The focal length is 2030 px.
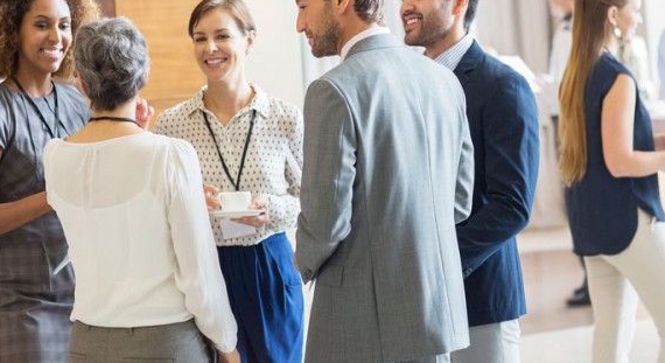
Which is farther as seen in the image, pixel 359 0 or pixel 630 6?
pixel 630 6

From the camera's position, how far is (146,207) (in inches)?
158

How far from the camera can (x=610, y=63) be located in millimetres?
6112

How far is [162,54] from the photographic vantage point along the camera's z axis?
8.07m

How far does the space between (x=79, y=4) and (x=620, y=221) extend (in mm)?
1760

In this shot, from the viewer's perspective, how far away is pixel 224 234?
208 inches

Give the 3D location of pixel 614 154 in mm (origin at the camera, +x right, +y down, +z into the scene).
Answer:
(834, -80, 6032)

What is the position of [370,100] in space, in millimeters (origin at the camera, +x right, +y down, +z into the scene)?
(73, -156, 3924)

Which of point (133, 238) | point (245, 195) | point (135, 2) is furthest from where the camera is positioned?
point (135, 2)

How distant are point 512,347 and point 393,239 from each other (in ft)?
3.29

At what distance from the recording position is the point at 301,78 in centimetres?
750

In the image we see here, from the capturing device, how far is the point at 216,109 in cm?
566

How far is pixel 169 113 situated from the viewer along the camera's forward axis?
572 centimetres

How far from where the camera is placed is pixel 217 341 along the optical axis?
4.20 meters

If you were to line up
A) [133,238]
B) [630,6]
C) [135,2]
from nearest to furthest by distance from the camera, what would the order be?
[133,238] → [630,6] → [135,2]

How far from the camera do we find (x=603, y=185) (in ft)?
20.3

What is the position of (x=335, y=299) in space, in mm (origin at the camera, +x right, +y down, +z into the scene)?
(6, 233, 4011)

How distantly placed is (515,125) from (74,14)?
56.4 inches

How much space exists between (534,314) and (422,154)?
7.64 m

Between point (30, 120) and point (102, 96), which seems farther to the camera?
point (30, 120)

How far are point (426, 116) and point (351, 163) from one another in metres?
0.28

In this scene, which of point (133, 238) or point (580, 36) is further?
point (580, 36)

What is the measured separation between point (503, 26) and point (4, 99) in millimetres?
12223
